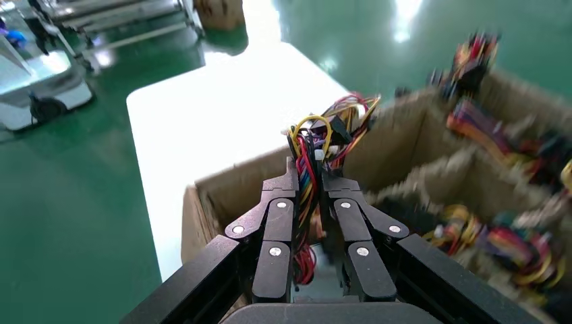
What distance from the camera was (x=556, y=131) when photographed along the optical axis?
0.307 meters

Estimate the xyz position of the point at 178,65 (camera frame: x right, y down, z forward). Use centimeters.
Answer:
(-83.8, -76.6, 224.3)

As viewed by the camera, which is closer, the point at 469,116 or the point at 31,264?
the point at 469,116

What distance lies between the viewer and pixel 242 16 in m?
2.721

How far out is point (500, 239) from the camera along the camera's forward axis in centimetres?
22.2

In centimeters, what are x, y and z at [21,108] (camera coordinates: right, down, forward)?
(-161.7, -34.5, 176.8)

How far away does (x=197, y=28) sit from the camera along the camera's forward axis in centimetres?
262.6

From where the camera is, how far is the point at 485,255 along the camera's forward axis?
0.230m

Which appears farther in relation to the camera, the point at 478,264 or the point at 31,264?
the point at 31,264

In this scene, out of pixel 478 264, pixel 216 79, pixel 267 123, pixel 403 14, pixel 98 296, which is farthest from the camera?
pixel 403 14

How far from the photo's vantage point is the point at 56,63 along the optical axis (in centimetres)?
184.6

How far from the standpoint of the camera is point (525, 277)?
220 millimetres

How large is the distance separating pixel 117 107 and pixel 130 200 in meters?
0.837

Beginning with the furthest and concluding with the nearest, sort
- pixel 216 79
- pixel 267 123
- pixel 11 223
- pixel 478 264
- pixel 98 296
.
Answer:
pixel 11 223
pixel 98 296
pixel 216 79
pixel 267 123
pixel 478 264

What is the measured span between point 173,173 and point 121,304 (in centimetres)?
84.1

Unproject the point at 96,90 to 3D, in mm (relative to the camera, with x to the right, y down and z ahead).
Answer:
(-1391, -542, 2123)

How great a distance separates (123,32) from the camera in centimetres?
267.2

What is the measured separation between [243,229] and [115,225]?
5.016 feet

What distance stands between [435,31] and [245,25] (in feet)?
5.082

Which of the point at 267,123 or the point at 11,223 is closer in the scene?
the point at 267,123

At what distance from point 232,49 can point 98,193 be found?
4.721 feet

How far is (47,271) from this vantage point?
4.120ft

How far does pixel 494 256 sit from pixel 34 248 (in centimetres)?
174.8
